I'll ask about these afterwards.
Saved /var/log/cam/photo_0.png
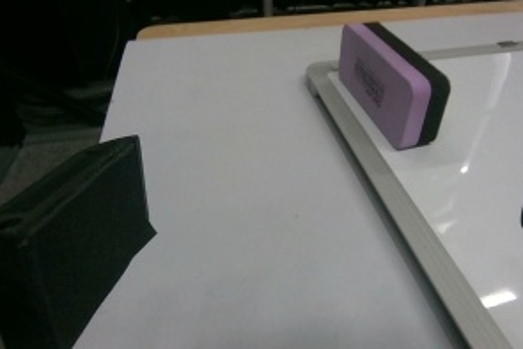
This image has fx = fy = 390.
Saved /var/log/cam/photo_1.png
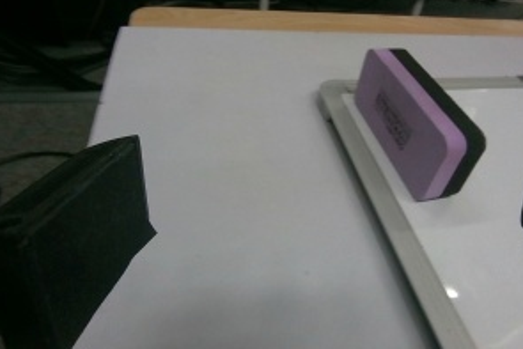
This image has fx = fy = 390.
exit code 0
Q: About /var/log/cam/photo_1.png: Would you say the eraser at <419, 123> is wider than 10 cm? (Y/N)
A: N
